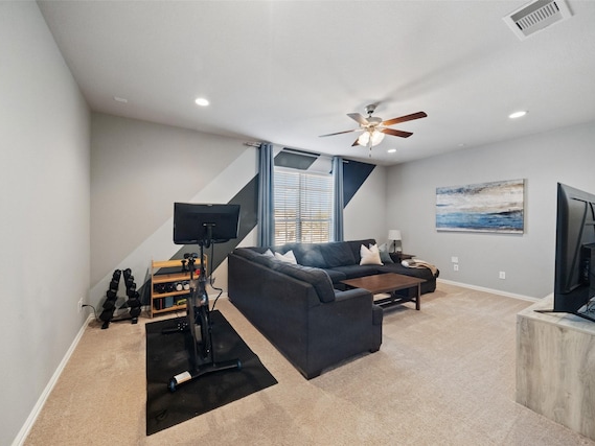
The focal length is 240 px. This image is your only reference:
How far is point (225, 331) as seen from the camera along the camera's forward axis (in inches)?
106

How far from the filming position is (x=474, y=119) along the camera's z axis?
3.41 metres

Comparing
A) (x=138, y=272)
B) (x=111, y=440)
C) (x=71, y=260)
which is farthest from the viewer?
(x=138, y=272)

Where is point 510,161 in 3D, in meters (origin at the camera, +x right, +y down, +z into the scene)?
(3.62, -1.05, 4.24)

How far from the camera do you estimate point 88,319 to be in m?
2.83

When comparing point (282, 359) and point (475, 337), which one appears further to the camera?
point (475, 337)

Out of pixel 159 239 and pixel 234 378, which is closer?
pixel 234 378

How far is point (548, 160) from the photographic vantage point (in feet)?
12.7

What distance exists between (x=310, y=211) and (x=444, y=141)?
2.75m

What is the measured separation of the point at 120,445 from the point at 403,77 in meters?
3.54

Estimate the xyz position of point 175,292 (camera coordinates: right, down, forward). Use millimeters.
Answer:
(-1665, 948, 3156)

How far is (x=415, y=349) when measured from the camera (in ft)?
7.99

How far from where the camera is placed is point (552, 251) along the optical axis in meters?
3.83

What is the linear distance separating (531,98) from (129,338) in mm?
5217

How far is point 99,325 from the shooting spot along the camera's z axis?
9.15 ft

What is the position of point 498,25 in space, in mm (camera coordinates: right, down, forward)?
(1427, -1412, 1774)

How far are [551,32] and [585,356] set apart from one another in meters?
2.24

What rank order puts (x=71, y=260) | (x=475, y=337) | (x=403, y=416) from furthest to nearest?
1. (x=475, y=337)
2. (x=71, y=260)
3. (x=403, y=416)

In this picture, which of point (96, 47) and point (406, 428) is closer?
point (406, 428)

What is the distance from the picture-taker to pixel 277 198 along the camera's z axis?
474 cm

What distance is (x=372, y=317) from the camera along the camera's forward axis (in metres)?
2.31

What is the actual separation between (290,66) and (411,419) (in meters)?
2.88

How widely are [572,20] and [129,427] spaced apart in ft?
13.1
